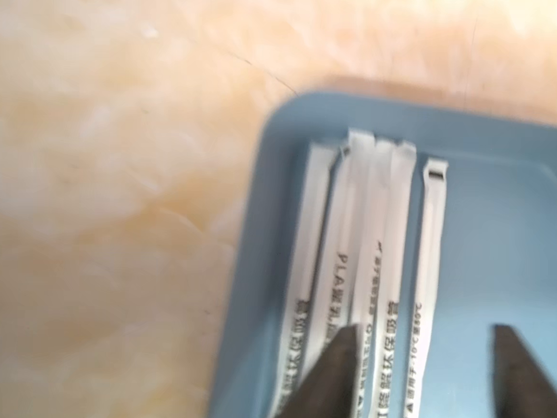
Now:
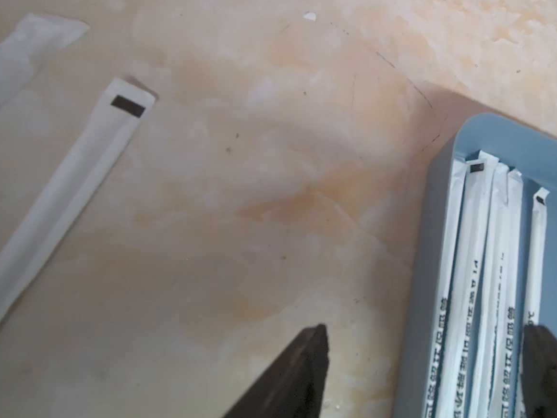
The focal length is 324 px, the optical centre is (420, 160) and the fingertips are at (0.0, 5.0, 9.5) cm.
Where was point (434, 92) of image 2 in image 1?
[301, 79]
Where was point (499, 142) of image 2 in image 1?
[368, 120]
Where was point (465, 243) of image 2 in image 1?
[330, 237]
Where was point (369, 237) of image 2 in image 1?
[219, 244]
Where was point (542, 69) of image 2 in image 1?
[452, 20]
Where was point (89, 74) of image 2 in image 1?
out of view
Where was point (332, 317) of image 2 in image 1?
[179, 331]
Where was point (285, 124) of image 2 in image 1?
[125, 146]
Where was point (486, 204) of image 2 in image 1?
[358, 190]
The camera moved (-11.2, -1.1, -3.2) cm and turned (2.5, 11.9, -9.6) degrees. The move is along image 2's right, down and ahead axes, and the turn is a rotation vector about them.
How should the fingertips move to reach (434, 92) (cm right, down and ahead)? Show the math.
Same point in image 1: (301, 79)
Lens distortion: small
Without the rotation = (301, 79) rotated by (-2.5, -11.9, 9.6) degrees = (236, 60)
Parallax in x = 236 - 434 = -198 px
Pixels from centre = 236 - 420 = -184 px
Depth = (focal length × move right - pixels from centre × move ahead) / parallax = (324 × (-11.2) - (-184) × (-3.2)) / (-198) = (-3628.8 - 588.8) / (-198) = -4217.6 / (-198) = 21.3 cm
Right of the camera ≈ 0.9 cm
Down from the camera ≈ -4.2 cm
Offset = (right, down, depth) - fingertips = (0.9, -4.2, 21.3) - (0.0, 5.0, 9.5) = (0.9, -9.2, 11.8) cm
Between the fingers? no
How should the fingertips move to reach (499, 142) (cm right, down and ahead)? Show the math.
Same point in image 1: (368, 120)
Lens distortion: small
Without the rotation = (368, 120) rotated by (-2.5, -11.9, 9.6) degrees = (303, 118)
Parallax in x = 303 - 499 = -196 px
Pixels from centre = 303 - 420 = -117 px
Depth = (focal length × move right - pixels from centre × move ahead) / parallax = (324 × (-11.2) - (-117) × (-3.2)) / (-196) = (-3628.8 - 374.4) / (-196) = -4003.2 / (-196) = 20.4 cm
Right of the camera ≈ 4.9 cm
Down from the camera ≈ -1.0 cm
Offset = (right, down, depth) - fingertips = (4.9, -1.0, 20.4) - (0.0, 5.0, 9.5) = (4.9, -6.0, 10.9) cm
Between the fingers? no
